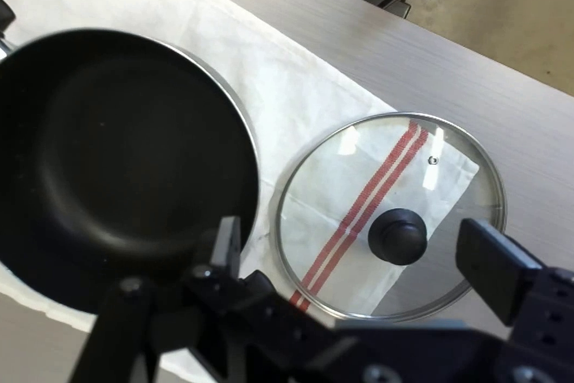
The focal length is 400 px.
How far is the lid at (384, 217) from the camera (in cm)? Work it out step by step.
Real size ≈ 25.1 cm
Edges: (277, 217), (505, 217)
Apparent size = 505 - 277 = 228 px
Depth = focal length * real size / apparent size = 400 * 25.1 / 228 = 44.0 cm
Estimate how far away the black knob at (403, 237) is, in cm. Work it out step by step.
Real size ≈ 5.8 cm
Edges: (368, 237), (426, 237)
Apparent size = 426 - 368 = 58 px
Depth = focal length * real size / apparent size = 400 * 5.8 / 58 = 40.0 cm
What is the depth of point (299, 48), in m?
0.394
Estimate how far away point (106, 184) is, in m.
0.430
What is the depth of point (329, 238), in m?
0.450
